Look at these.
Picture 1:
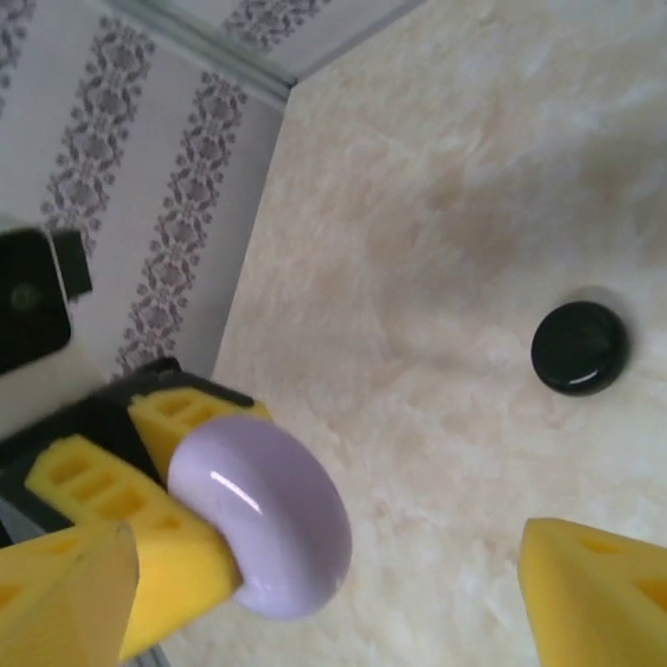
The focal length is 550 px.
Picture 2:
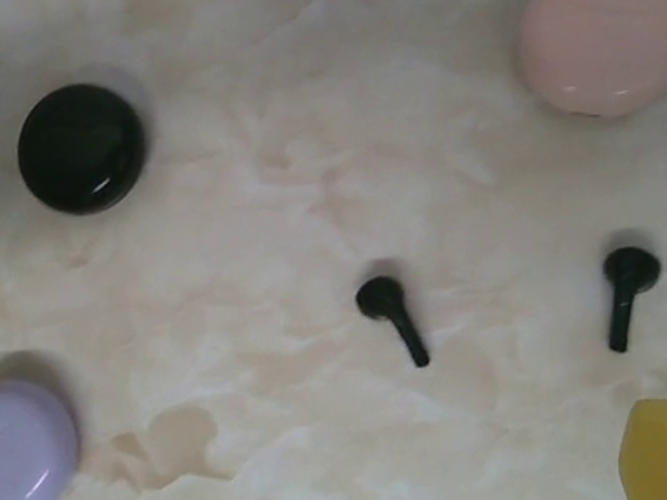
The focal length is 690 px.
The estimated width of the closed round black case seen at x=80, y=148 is 48 millimeters.
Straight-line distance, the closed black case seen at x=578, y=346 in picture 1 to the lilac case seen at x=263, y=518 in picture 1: 213 millimeters.
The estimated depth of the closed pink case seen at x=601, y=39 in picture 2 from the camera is 210 millimeters.
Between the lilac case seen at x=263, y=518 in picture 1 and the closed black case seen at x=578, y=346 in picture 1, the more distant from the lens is the closed black case.
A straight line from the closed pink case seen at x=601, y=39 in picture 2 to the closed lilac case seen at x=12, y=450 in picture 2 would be 239 millimeters long.
